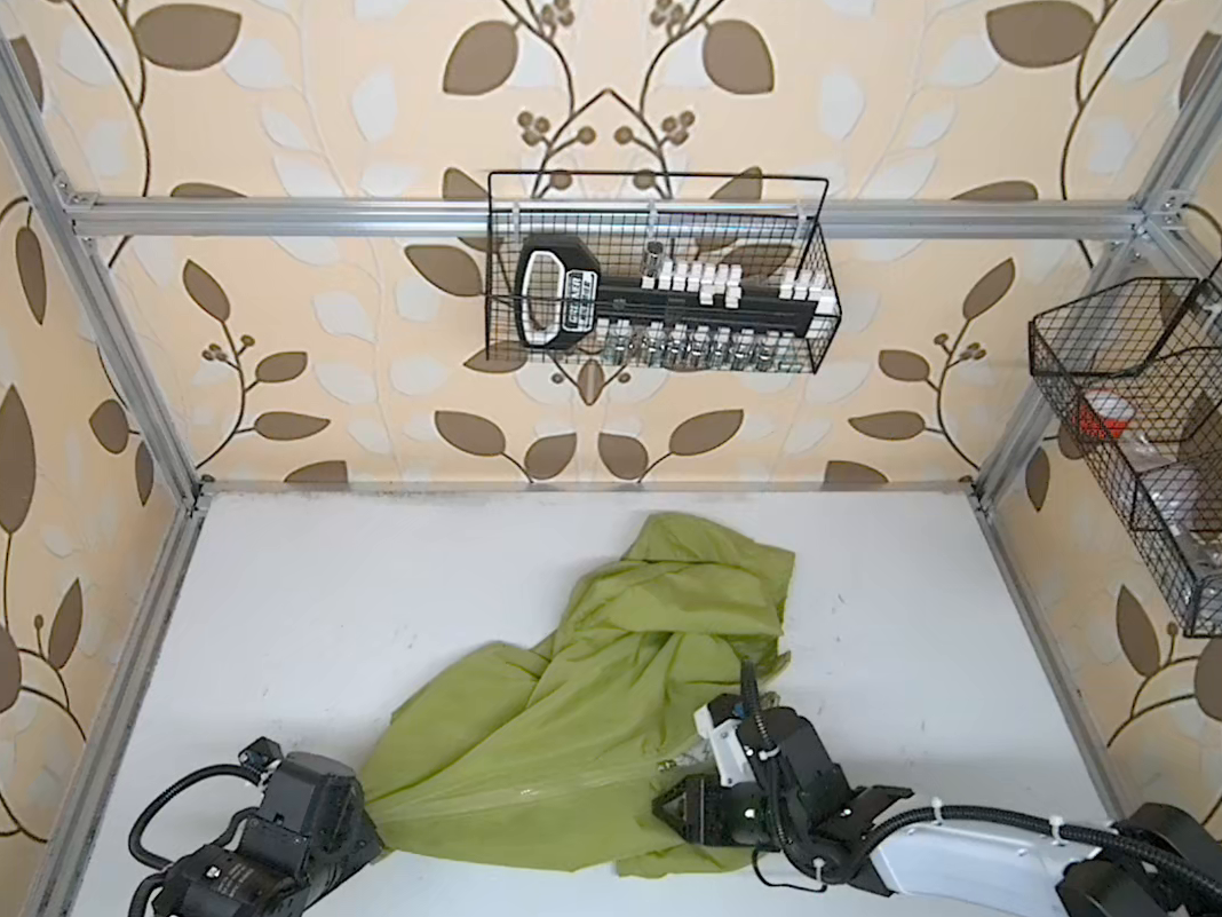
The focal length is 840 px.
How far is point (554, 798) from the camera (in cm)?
88.9
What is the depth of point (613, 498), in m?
1.233
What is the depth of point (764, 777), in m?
0.731
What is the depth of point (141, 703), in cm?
102.7
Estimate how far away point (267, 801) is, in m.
0.628
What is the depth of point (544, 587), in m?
1.061
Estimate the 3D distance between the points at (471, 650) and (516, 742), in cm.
18.9
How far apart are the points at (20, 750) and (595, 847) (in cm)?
61.1
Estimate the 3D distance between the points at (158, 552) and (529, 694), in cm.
62.9
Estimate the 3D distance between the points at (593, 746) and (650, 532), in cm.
32.3
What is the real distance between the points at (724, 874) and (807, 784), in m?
0.192
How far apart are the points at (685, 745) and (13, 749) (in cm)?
71.8
